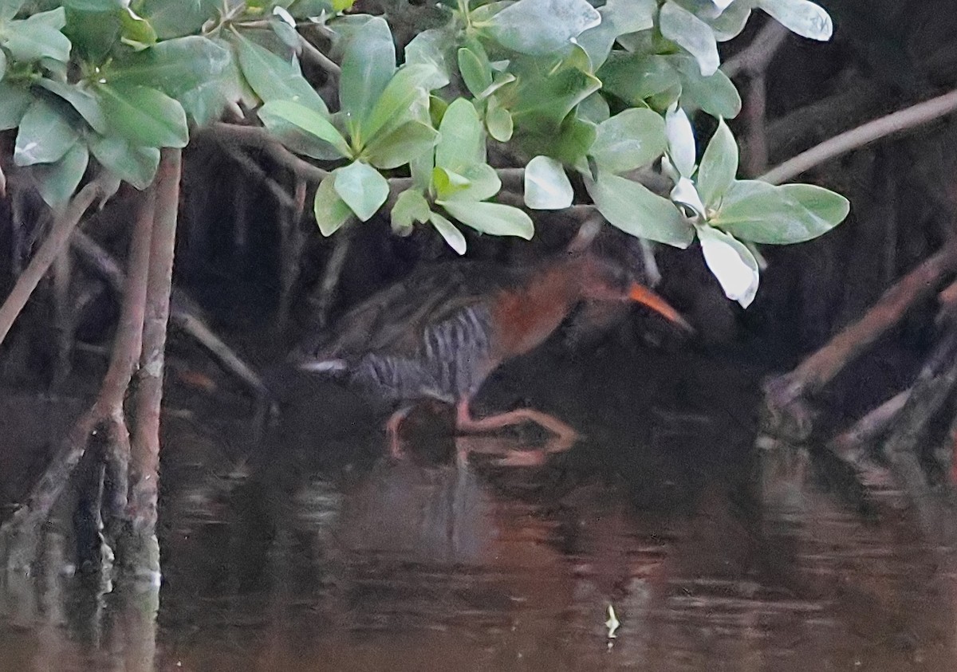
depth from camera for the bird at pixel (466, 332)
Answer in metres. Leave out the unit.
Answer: 1.69
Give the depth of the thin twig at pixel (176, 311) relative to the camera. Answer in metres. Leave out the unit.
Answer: 1.54
